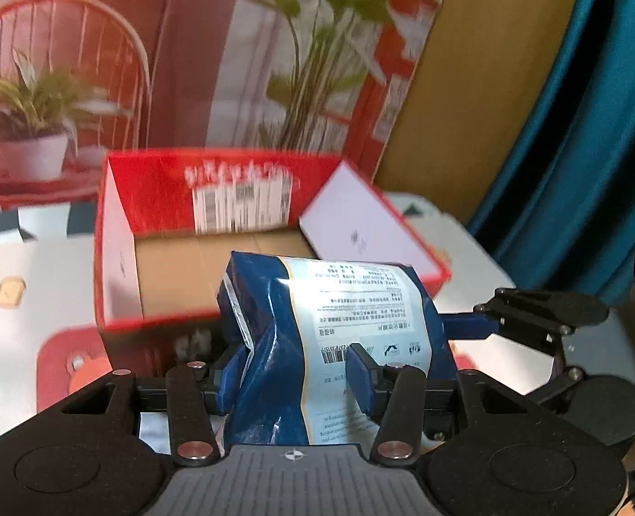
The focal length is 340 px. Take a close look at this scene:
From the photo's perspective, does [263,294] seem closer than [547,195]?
Yes

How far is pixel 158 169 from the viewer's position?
334 mm

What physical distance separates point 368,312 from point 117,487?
0.415ft

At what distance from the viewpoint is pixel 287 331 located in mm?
132

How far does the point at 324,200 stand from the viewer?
461 mm

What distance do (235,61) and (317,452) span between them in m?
0.589

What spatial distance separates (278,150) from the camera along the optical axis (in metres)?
0.656

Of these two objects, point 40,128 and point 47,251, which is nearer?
point 47,251

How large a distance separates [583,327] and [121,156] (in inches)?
16.58

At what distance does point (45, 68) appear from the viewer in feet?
1.098

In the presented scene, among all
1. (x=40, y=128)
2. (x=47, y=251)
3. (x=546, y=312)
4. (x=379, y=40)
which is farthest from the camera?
(x=379, y=40)

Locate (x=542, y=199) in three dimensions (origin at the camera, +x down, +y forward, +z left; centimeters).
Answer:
(-12.5, 58.5, -47.2)

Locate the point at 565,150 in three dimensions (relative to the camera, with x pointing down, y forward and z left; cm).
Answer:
(-21.5, 51.2, -49.6)

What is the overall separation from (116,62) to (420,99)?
24.28 inches

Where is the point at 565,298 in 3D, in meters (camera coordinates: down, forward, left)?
(0.026, 0.185, -0.171)

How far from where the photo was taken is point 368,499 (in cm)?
4.5

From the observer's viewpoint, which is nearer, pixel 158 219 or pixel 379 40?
pixel 158 219

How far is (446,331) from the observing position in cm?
21.0

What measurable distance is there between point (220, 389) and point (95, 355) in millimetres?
247

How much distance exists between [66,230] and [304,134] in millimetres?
473

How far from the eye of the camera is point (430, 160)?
76.3 centimetres

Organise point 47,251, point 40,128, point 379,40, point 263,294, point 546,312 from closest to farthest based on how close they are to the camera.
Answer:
point 263,294
point 546,312
point 47,251
point 40,128
point 379,40

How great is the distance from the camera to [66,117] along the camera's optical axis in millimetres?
411
